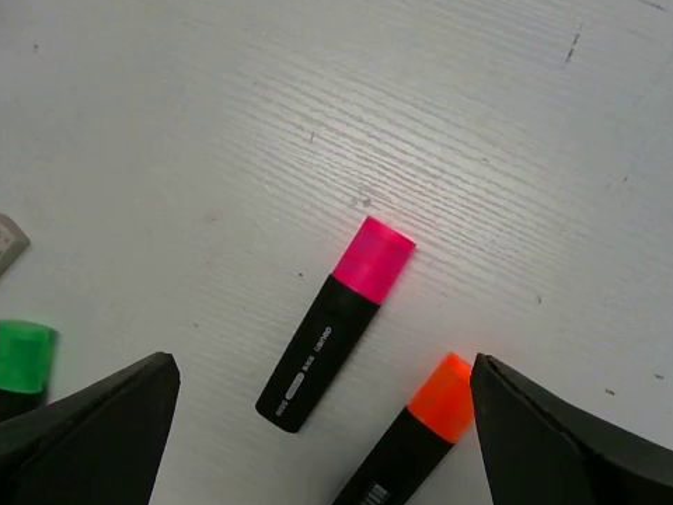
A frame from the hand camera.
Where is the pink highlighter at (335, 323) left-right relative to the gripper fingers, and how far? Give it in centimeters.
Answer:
right: 0.1cm
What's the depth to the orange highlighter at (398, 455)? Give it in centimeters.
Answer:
24.4cm
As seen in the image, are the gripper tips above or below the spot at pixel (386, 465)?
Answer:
above
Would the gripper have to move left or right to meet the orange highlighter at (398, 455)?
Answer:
right
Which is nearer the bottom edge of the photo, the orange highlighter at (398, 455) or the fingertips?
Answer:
the orange highlighter at (398, 455)
